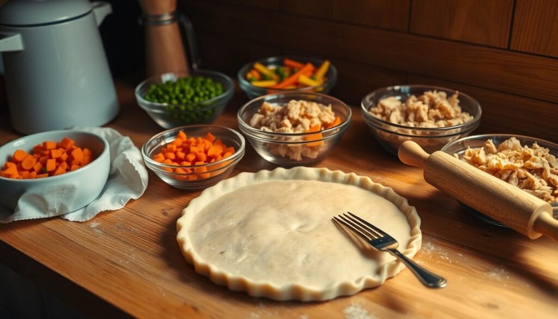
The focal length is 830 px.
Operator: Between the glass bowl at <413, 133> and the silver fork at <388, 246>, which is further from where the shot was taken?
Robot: glass bowl
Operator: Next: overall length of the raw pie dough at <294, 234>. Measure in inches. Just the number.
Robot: 11.8
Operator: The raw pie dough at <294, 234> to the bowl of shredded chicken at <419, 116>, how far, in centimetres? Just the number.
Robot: 28.0
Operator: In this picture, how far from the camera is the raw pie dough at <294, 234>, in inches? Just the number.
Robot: 40.4
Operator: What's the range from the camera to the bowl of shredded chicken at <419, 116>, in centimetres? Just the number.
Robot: 117.6
